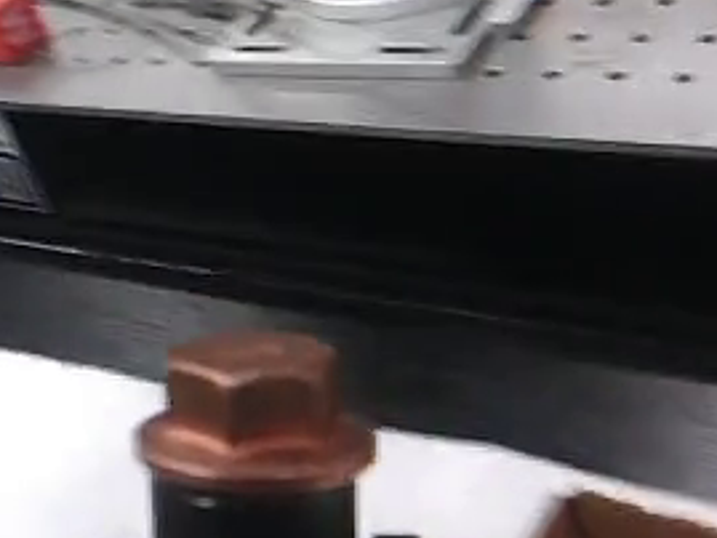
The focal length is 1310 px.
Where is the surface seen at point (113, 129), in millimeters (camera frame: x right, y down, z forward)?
(-95, -55, 505)

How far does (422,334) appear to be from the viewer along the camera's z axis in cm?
41.5

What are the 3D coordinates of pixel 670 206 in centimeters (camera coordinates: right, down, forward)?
(9.7, -2.0, 42.3)

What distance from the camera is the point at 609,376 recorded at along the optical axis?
38.4 cm

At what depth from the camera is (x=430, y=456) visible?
0.37 meters

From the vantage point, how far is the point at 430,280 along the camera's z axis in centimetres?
43.3

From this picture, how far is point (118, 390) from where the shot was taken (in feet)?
1.39

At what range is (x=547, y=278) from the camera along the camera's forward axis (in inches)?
16.59

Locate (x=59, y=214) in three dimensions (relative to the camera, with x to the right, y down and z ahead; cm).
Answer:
(-11.7, -2.2, 50.8)

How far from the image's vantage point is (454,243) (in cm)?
44.6

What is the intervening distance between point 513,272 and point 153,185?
0.513 ft

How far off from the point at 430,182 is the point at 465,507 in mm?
137

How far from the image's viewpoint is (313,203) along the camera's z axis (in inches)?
18.72

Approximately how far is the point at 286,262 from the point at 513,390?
10.2cm

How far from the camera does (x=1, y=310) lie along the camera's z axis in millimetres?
468

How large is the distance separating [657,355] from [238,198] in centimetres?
17.2

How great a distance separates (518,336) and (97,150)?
0.660 feet

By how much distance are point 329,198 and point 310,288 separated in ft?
0.16
